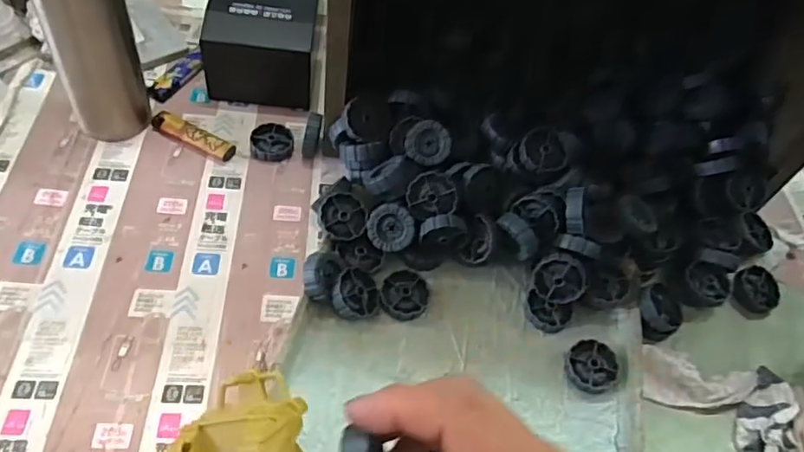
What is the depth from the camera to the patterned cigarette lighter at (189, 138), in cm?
53.3
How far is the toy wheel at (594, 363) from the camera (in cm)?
44.3
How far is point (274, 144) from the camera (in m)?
0.537
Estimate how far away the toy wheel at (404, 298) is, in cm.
46.0
